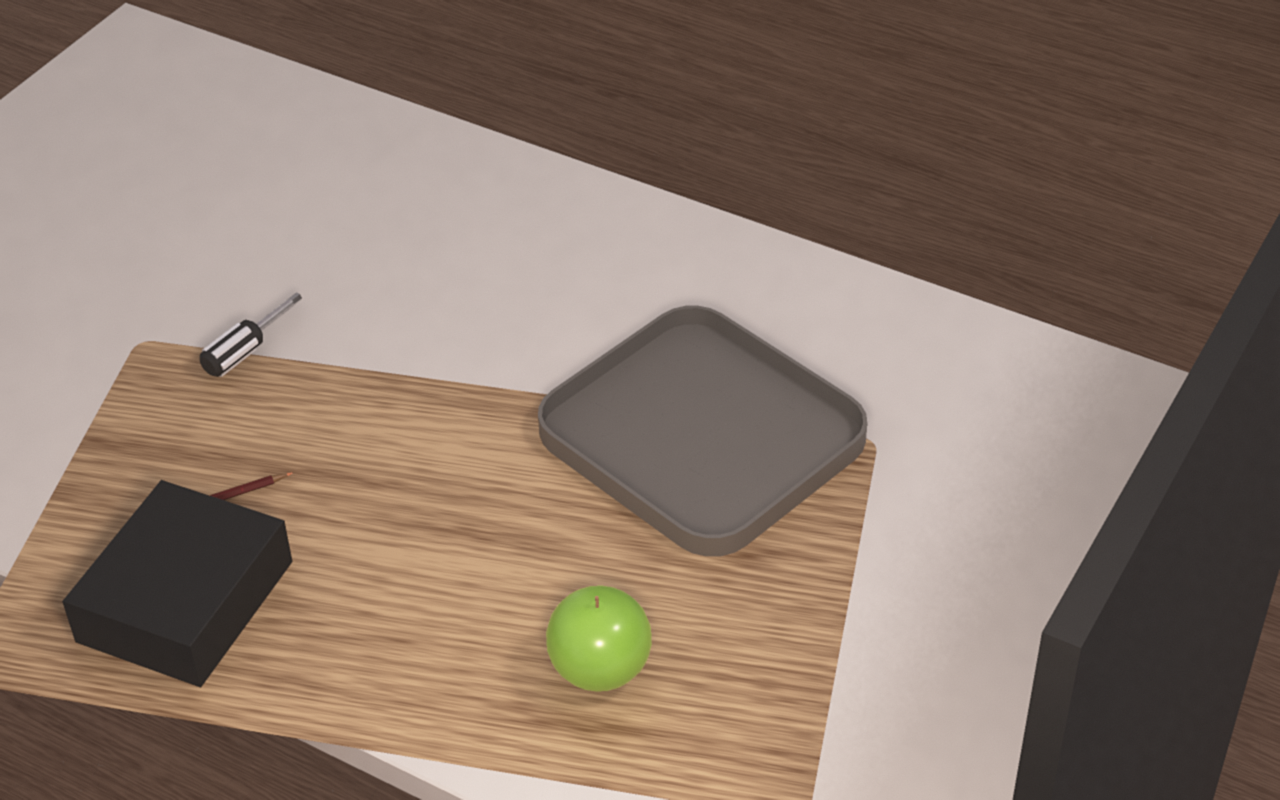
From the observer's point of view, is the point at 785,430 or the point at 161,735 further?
the point at 161,735

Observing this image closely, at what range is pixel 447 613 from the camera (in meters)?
1.582

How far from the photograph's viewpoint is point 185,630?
1513mm

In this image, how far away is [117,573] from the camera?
5.093ft

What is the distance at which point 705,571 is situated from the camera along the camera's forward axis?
1607mm

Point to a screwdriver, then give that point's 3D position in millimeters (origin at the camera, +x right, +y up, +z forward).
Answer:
(240,341), at (-328, 48, 1764)

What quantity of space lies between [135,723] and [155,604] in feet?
2.819

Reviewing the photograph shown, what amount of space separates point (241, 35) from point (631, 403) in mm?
1734

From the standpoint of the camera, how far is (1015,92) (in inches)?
122.96

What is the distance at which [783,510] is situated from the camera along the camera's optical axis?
163.9 cm

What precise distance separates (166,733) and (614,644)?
998mm

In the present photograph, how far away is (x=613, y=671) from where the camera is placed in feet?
4.885

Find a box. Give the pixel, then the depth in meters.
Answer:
(179, 582), 1.545 meters

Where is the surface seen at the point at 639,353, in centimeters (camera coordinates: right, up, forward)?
(0.0, 3.8, 177.3)

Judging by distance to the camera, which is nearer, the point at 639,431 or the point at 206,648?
the point at 206,648

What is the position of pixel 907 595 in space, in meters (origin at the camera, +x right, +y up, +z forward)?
(0.197, -0.144, 1.587)

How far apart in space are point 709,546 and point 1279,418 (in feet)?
1.388

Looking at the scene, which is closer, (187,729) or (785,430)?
(785,430)

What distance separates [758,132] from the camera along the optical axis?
306.7 centimetres
